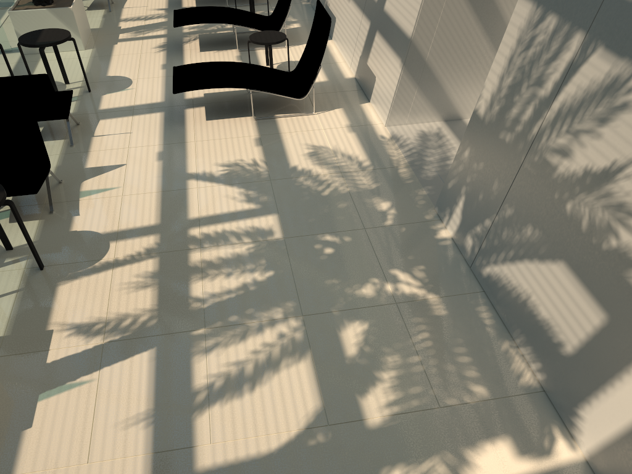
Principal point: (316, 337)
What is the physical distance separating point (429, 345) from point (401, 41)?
4294 millimetres

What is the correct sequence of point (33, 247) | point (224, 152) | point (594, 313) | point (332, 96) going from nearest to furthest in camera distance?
point (594, 313) → point (33, 247) → point (224, 152) → point (332, 96)

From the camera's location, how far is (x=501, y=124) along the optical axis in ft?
14.9

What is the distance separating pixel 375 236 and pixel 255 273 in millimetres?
1275

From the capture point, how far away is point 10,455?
12.0ft

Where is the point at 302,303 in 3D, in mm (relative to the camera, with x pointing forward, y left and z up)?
(4673, 115, 293)

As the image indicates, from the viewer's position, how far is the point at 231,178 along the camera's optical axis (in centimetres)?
615

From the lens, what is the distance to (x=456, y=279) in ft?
16.0

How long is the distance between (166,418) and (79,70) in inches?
285

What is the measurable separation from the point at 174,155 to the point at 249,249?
2.20m

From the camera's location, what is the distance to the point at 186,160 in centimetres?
646

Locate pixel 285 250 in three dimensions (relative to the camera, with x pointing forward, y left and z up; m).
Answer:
(5.20, 0.29, 0.83)

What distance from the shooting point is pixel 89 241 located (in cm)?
534

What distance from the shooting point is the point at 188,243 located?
530 centimetres

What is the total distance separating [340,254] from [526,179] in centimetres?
176

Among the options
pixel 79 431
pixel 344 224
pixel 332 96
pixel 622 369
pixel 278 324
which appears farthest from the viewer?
pixel 332 96

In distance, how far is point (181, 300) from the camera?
4723mm

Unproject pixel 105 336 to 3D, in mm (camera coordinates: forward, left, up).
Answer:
(4425, 1728, 4)

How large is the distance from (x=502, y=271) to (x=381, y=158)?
8.58 ft

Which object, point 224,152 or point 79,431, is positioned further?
point 224,152

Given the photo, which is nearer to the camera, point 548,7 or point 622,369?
point 622,369

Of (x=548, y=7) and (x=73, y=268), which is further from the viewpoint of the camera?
(x=73, y=268)

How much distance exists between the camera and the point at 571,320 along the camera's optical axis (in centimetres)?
371
